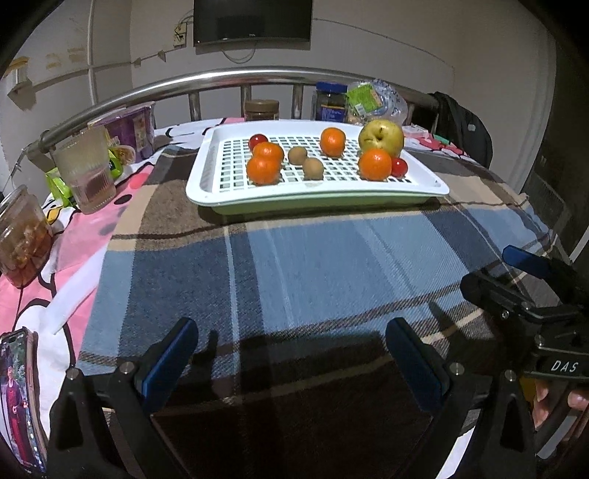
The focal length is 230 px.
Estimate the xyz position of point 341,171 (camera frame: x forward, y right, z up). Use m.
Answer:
(0.282, 0.066, 0.110)

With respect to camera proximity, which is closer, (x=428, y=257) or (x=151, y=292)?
(x=151, y=292)

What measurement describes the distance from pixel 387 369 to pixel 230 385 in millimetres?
100

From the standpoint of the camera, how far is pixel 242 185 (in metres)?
0.241

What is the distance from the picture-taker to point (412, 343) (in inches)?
3.13

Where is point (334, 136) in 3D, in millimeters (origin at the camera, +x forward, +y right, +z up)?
(292, 63, 169)

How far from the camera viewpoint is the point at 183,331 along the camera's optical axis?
9.1 centimetres

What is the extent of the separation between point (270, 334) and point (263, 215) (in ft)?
0.402

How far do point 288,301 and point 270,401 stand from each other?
0.072m

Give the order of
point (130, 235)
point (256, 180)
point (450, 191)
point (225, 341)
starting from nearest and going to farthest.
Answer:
point (225, 341) → point (130, 235) → point (256, 180) → point (450, 191)

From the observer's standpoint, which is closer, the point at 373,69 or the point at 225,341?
the point at 225,341

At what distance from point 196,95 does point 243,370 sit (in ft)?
2.082

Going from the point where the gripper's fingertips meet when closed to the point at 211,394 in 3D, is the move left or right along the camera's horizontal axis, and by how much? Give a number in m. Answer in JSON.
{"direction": "left", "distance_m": 0.046}

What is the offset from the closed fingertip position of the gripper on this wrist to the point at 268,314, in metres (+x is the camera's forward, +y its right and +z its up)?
(0.019, -0.015, -0.007)

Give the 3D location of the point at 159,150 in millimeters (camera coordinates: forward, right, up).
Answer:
(358, -260, 203)

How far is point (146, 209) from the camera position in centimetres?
20.8

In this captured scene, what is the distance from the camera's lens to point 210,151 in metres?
0.267

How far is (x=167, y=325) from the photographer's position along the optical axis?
135 mm

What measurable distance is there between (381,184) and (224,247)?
165mm

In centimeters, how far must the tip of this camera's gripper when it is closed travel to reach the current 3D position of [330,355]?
3.9

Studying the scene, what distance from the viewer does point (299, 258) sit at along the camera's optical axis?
18.7cm

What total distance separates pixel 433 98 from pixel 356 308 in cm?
85.0

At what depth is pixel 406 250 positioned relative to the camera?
0.201m

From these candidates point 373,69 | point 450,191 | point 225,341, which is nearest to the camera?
point 225,341

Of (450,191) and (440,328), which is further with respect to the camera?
(450,191)

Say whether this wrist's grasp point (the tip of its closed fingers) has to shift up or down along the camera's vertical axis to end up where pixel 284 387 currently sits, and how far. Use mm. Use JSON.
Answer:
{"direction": "down", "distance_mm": 43}

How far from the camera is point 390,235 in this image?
0.702ft
